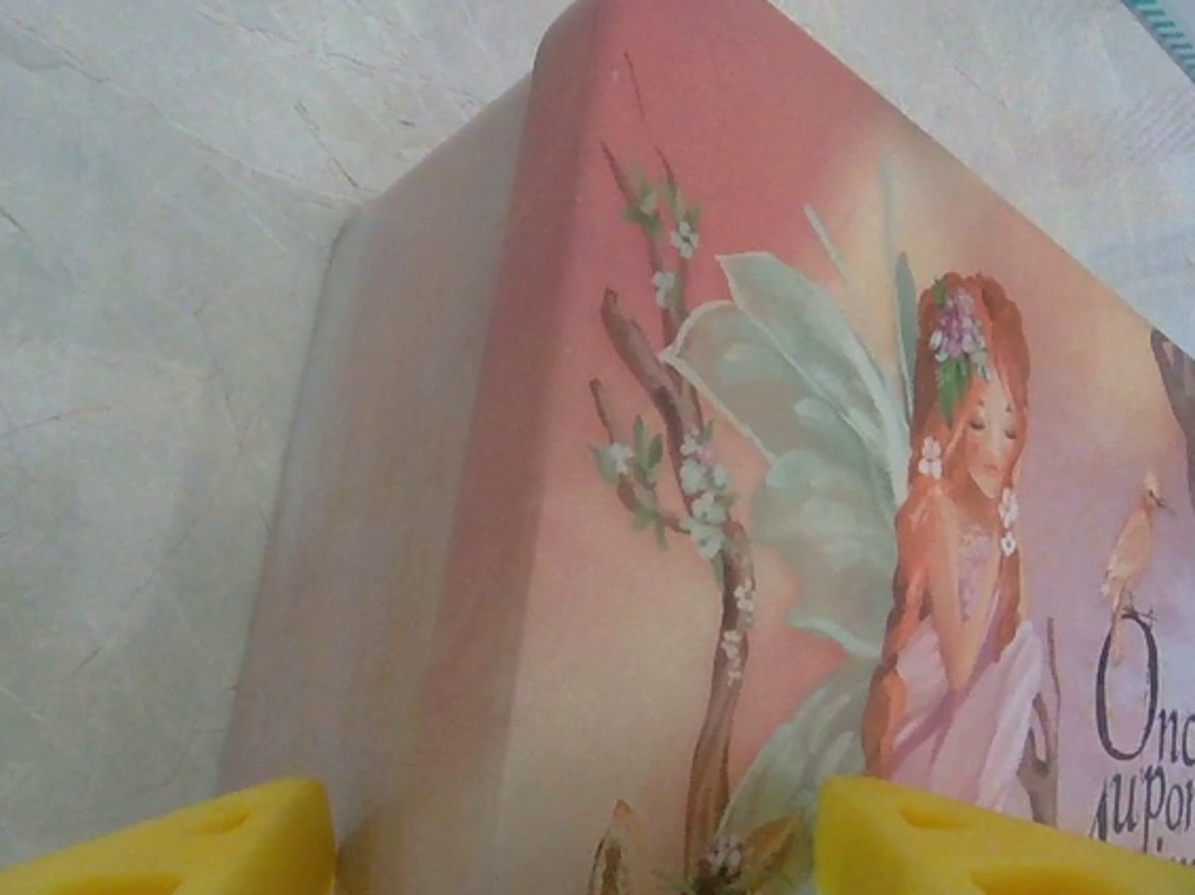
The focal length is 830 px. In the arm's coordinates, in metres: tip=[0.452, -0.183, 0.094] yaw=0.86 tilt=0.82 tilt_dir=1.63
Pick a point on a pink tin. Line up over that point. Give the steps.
Pink tin: pixel (598, 526)
Spot straight below the gripper: (571, 820)
Offset right in the picture ≈ -0.005 m (measured in the arm's xy plane; from this camera angle, the point appears right of the landing spot)
Offset up in the picture ≈ 0.032 m
Picture right, in the arm's axes = (cos(yaw), sin(yaw)) = (cos(0.86), sin(0.86)) = (0.652, 0.758)
Picture up, in the arm's axes = (-sin(yaw), cos(yaw)) = (-0.758, 0.652)
Move = offset right × picture right + offset up × picture up = -0.005 × (0.652, 0.758) + 0.032 × (-0.758, 0.652) = (-0.028, 0.017) m
New position = tip + move = (0.452, -0.183) + (-0.028, 0.017) = (0.424, -0.166) m
Distance to move = √((-0.028)² + 0.017²) = 0.033 m
Already lined up (within 0.02 m)? 0.033 ≥ 0.02, so no
